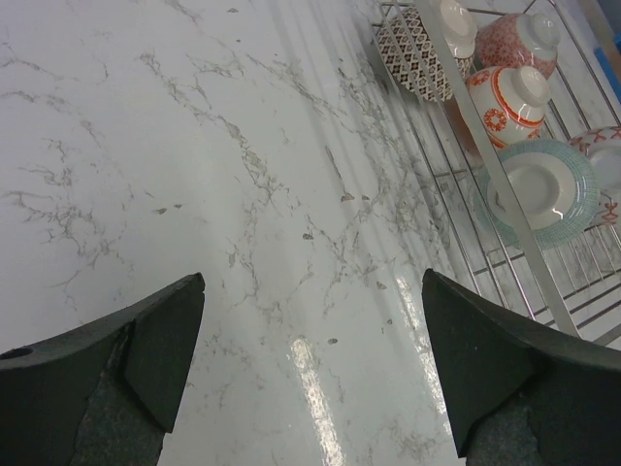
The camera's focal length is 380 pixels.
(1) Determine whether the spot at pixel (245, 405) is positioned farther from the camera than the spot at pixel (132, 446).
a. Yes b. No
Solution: a.
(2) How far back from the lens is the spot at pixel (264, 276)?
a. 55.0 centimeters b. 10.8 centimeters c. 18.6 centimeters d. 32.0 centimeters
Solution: d.
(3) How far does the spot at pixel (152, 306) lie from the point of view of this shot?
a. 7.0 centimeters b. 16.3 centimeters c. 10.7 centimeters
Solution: c.
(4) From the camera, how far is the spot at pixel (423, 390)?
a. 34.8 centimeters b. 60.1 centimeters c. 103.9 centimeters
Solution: a.
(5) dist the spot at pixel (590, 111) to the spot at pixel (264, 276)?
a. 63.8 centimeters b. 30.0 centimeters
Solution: a.
